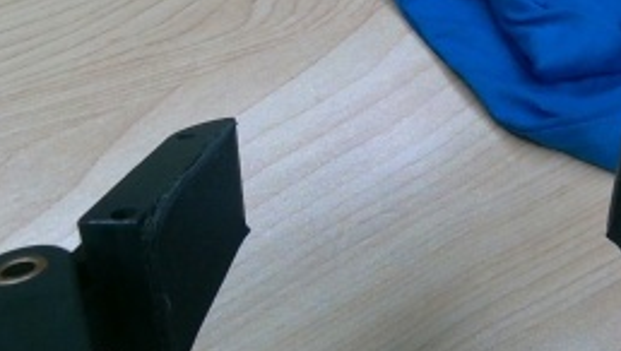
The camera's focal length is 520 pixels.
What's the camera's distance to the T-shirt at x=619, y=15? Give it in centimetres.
17.4 centimeters.
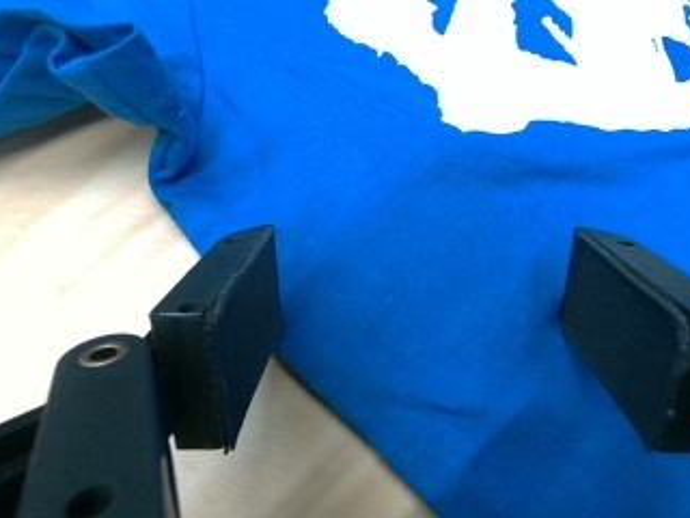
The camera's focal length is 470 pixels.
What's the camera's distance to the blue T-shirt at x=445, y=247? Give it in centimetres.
11.2 centimeters.
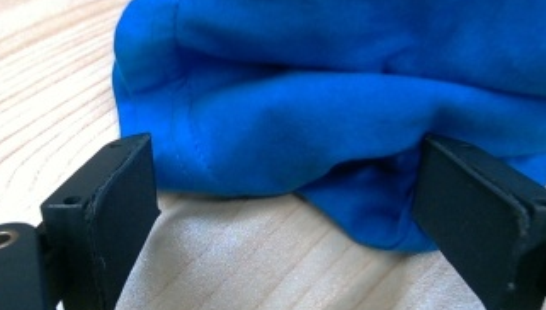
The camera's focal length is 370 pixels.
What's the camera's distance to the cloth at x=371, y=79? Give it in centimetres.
8.1 centimeters.
